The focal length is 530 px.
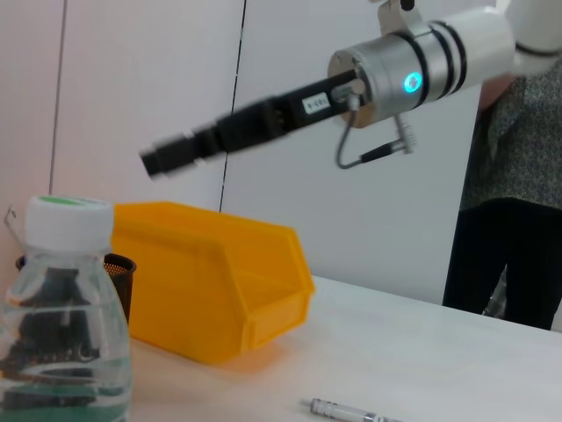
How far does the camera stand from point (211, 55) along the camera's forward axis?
33.85 inches

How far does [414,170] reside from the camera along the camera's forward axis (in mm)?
852

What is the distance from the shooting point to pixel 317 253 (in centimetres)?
91.3

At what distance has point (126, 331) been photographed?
0.23 m

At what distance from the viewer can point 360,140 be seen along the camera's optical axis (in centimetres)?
87.8

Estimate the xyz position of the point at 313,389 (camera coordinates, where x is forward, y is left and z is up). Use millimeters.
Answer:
(479, -34, -157)

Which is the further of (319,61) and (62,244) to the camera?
(319,61)

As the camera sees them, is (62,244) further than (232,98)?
No

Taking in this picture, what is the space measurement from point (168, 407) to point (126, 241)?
17.0 centimetres

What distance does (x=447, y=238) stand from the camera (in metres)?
0.84

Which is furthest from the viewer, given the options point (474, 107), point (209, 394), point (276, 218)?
point (276, 218)

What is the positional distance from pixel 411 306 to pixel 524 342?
0.16 meters

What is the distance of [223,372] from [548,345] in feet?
1.45

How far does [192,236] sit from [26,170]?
218mm

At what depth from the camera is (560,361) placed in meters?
0.64

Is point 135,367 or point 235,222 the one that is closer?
point 135,367

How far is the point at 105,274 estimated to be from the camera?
22.3 cm

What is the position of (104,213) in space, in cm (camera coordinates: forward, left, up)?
(20.8, 6.6, 0.0)

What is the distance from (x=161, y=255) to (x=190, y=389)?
0.12 meters

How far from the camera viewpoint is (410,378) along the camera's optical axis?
53.0cm

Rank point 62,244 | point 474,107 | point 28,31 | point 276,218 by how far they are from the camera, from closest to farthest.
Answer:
point 62,244 < point 28,31 < point 474,107 < point 276,218

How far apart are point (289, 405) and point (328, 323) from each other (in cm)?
22.4

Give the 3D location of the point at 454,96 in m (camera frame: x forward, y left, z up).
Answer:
(0.827, -0.275, 0.179)
